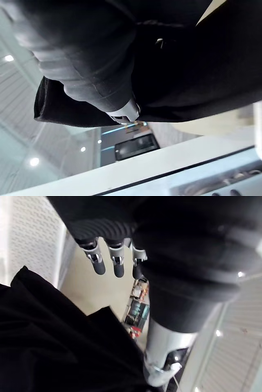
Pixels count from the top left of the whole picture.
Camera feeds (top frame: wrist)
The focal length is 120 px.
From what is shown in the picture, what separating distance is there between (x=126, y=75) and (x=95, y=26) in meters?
0.031

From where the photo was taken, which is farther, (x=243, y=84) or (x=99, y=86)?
(x=243, y=84)

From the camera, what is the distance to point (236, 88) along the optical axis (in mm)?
121

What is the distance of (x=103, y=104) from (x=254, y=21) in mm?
153

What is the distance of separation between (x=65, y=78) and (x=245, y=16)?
0.541 ft

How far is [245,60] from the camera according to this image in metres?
0.122

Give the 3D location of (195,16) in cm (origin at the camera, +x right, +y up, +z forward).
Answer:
(5.2, 6.6, 9.4)

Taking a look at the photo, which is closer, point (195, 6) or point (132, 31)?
point (132, 31)

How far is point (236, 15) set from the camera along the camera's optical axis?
114mm

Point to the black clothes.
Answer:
(196, 69)

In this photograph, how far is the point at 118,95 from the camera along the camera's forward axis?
0.253ft

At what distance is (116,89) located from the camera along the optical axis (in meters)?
0.072

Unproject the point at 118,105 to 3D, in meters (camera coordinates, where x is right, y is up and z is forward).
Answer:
(-0.006, -0.002, 0.085)

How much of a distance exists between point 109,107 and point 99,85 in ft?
0.076

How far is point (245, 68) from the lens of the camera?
121 mm

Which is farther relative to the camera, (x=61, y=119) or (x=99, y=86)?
(x=61, y=119)

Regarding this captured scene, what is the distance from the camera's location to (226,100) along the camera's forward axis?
0.126 metres

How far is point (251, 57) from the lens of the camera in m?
0.119
